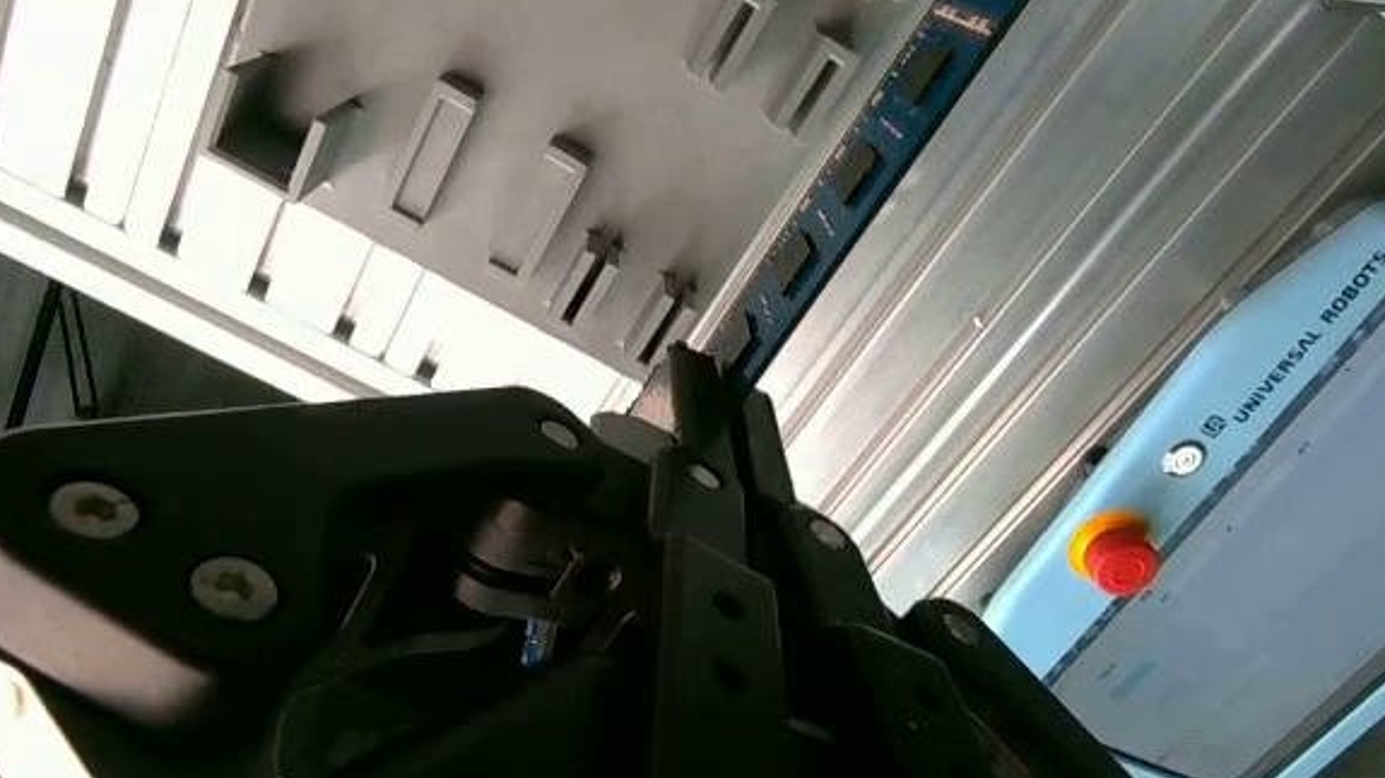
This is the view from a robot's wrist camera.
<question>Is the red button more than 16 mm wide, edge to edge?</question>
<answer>yes</answer>
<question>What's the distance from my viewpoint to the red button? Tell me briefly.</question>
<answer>Estimated at 407 mm.</answer>
